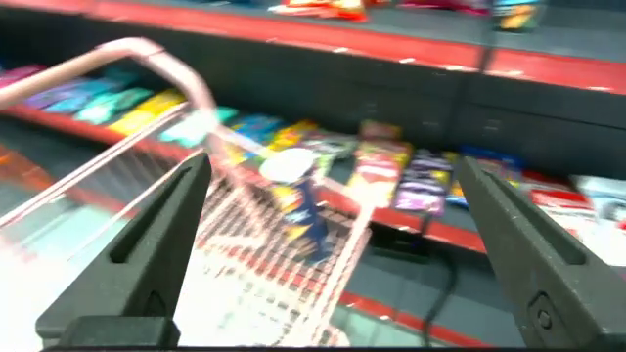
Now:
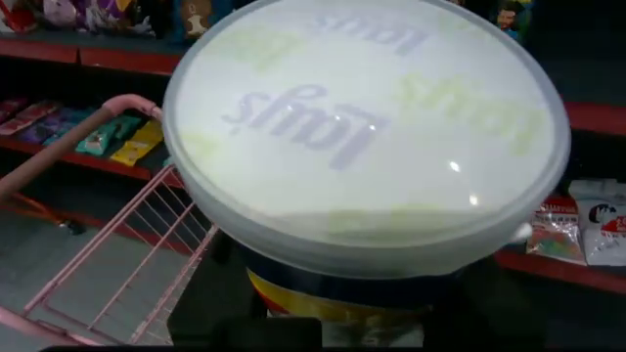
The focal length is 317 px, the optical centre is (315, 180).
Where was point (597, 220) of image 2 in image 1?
[612, 218]
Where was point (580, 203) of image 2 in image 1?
[595, 200]
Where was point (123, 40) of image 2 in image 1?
out of view
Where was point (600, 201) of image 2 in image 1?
[614, 200]
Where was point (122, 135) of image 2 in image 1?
[126, 107]
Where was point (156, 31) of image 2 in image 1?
out of view
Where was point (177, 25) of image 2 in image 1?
out of view
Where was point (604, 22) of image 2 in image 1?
out of view
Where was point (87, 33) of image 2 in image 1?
out of view
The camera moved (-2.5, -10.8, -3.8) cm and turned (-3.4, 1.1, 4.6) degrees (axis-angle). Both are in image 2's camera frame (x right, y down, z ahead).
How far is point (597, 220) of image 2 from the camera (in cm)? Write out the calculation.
In image 1: (612, 218)
Lens distortion: small
With the camera's turn undone = (612, 218) rotated by (3.4, -1.1, -4.6) degrees = (601, 175)
Disparity in y = 175 - 220 = -45 px
Pixels from centre = 175 - 180 = -5 px
Depth = (focal length * move down - pixels from centre * move ahead) / disparity = (317 * (-10.8) - (-5) * (-3.8)) / (-45) = (-3423.6 - 19) / (-45) = -3442.6 / (-45) = 76.5 cm
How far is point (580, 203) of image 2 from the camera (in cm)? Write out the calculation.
In image 1: (595, 200)
Lens distortion: small
With the camera's turn undone = (595, 200) rotated by (3.4, -1.1, -4.6) degrees = (584, 159)
Disparity in y = 159 - 203 = -44 px
Pixels from centre = 159 - 180 = -21 px
Depth = (focal length * move down - pixels from centre * move ahead) / disparity = (317 * (-10.8) - (-21) * (-3.8)) / (-44) = (-3423.6 - 79.8) / (-44) = -3503.4 / (-44) = 79.6 cm
